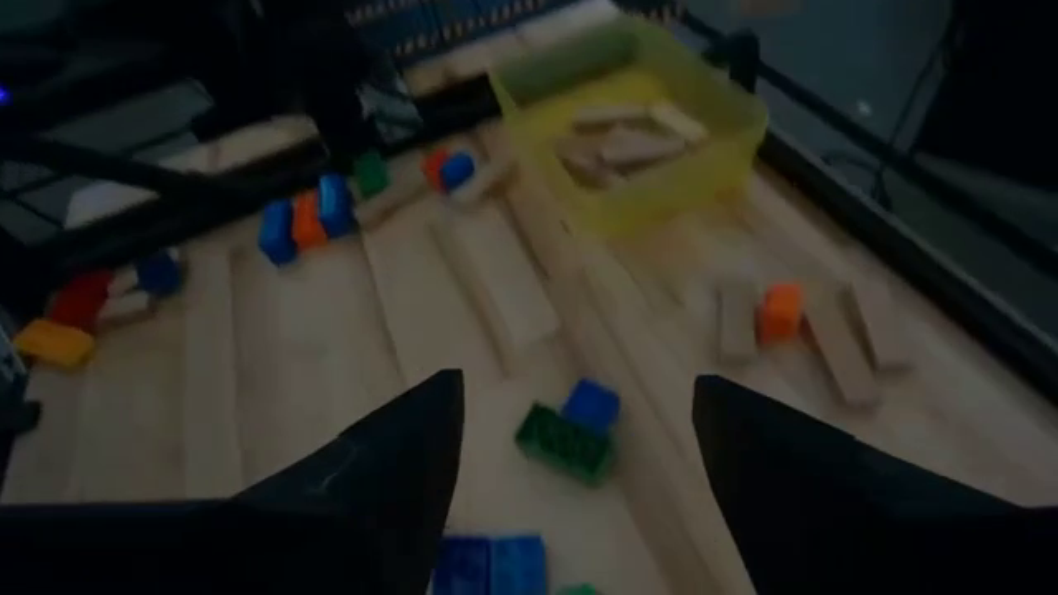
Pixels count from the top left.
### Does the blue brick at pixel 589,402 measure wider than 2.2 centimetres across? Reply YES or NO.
YES

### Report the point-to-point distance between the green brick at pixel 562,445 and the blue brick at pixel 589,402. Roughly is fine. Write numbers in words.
four centimetres

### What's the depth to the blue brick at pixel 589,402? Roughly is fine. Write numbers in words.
thirty-eight centimetres

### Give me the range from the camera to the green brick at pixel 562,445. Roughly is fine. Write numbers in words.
thirty-six centimetres

